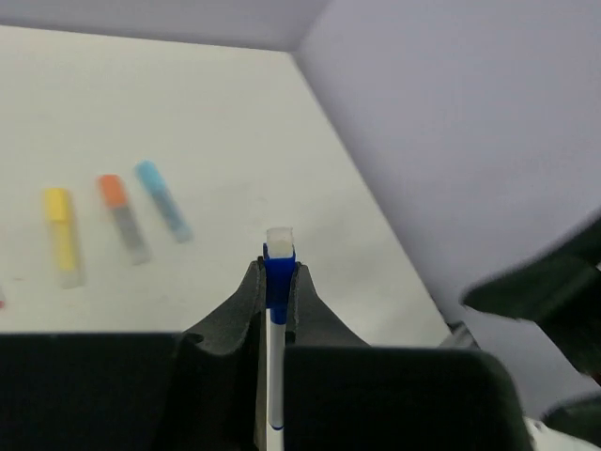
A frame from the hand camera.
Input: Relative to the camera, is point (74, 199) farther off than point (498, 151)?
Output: No.
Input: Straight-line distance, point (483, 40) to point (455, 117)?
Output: 12.6 centimetres.
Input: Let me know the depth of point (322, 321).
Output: 8.6 centimetres.
